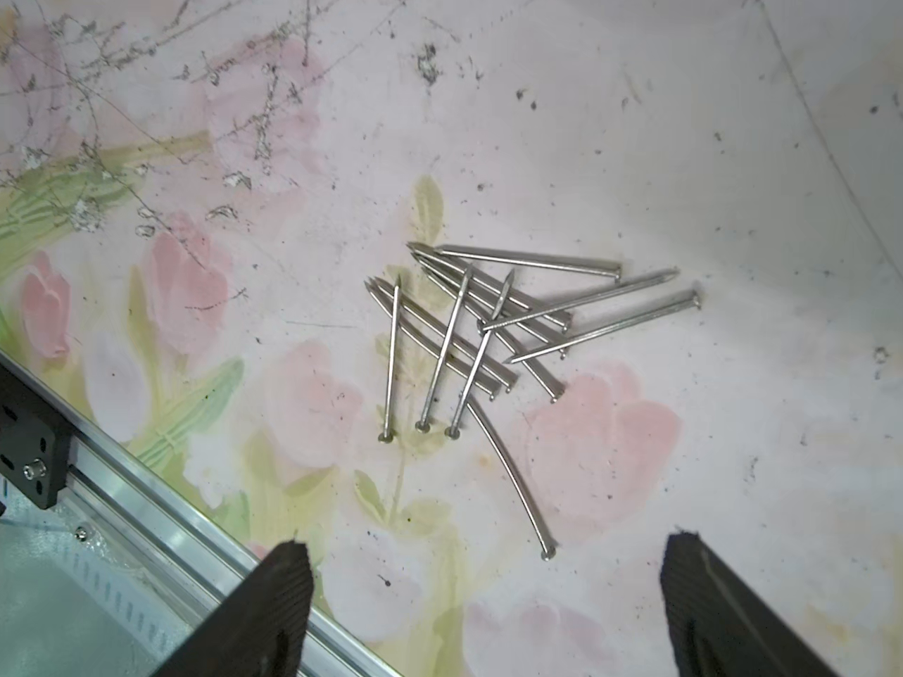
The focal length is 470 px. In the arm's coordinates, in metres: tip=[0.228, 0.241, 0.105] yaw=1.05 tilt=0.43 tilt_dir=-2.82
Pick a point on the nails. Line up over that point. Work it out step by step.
Nails: pixel (489, 326)
Spot straight below the gripper: (566, 385)
Error right in the image ≈ -0.031 m
Error up in the image ≈ 0.020 m
Image right, in the arm's axes = (cos(yaw), sin(yaw)) = (cos(1.05), sin(1.05)) = (0.498, 0.867)
Image up, in the arm's axes = (-sin(yaw), cos(yaw)) = (-0.867, 0.498)
Move = error right × image right + error up × image up = -0.031 × (0.498, 0.867) + 0.020 × (-0.867, 0.498) = (-0.033, -0.017) m
Target = tip + move = (0.228, 0.241) + (-0.033, -0.017) = (0.195, 0.224) m
Length of the move = √((-0.033)² + (-0.017)²) = 0.037 m
Lined up before the move (within 0.02 m)? 0.037 ≥ 0.02, so no
